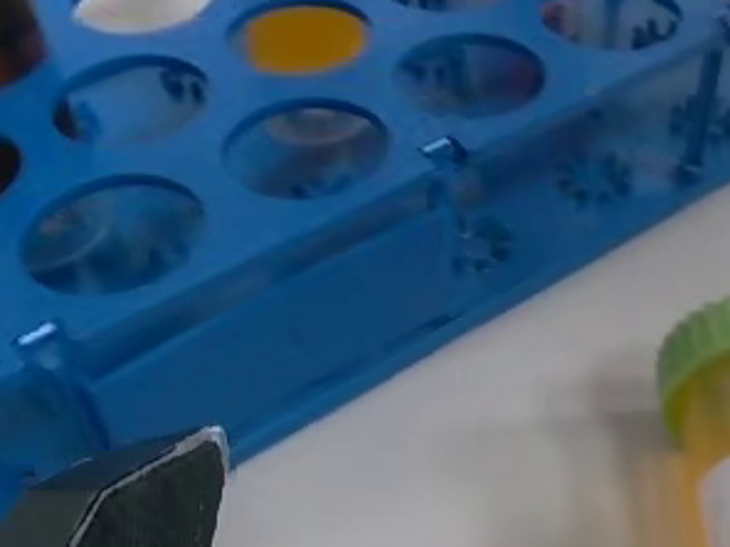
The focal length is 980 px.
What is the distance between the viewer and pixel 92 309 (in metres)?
0.154

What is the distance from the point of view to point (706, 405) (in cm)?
15.9

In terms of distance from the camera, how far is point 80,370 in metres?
0.157

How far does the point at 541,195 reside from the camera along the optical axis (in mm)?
224

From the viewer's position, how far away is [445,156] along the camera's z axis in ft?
0.574

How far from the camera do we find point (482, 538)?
165 mm

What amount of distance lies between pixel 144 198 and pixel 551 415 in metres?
0.084

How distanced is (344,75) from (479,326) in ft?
0.186

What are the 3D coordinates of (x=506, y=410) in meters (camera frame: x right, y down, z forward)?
(0.027, 0.026, 0.186)

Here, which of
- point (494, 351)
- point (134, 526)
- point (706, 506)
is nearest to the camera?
point (134, 526)

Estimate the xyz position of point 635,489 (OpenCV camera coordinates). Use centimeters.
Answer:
(4.8, 3.9, 17.0)

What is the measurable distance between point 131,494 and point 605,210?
164 millimetres

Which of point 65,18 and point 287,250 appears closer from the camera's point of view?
point 287,250

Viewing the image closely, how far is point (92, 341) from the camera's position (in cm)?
15.2

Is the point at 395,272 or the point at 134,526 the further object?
the point at 395,272

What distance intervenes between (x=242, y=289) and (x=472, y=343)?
55 mm

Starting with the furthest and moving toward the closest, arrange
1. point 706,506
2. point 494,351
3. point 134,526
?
point 494,351 > point 706,506 > point 134,526

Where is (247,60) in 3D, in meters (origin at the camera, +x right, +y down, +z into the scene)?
(-0.025, -0.046, 0.222)

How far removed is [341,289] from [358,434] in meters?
0.028

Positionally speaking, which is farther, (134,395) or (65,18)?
(65,18)

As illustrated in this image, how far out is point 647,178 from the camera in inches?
9.02

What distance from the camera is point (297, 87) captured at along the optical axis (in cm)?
19.4

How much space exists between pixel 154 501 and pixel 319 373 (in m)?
0.106
